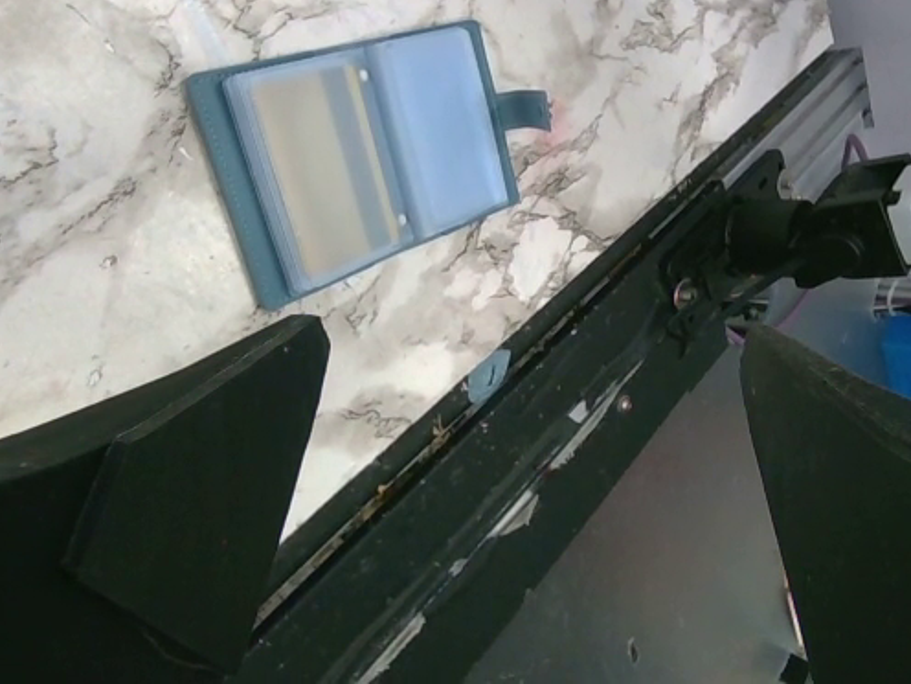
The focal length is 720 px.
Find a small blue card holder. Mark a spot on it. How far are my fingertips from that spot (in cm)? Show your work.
Where the fingertips would meet: at (525, 342), depth ~ 14.9 cm
Small blue card holder: at (427, 78), depth ~ 35.9 cm
Forward = object depth - fingertip depth = 35.9 - 14.9 = 21.0 cm
Right of the fingertips ~ -5.8 cm
Down from the fingertips ~ -10.5 cm
Total distance = sqrt(forward**2 + right**2 + down**2) = sqrt(21.0**2 + (-5.8)**2 + (-10.5)**2) = 24.2 cm
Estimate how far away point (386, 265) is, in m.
0.363
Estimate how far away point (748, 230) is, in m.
0.561
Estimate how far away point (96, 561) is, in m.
0.077
